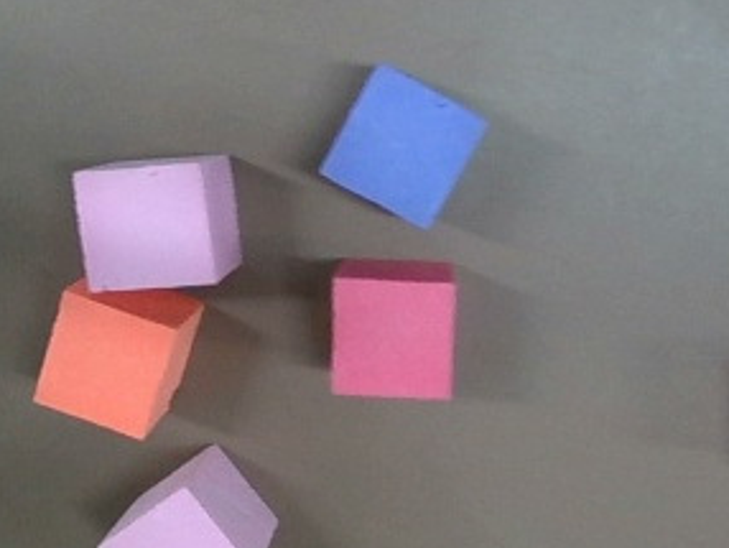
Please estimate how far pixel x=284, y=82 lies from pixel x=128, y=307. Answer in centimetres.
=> 14.1
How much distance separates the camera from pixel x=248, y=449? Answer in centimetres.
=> 56.3
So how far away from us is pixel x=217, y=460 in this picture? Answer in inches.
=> 21.8
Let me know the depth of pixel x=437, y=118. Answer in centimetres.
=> 46.1
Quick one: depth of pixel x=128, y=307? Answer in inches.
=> 19.6
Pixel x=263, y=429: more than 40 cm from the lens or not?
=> yes
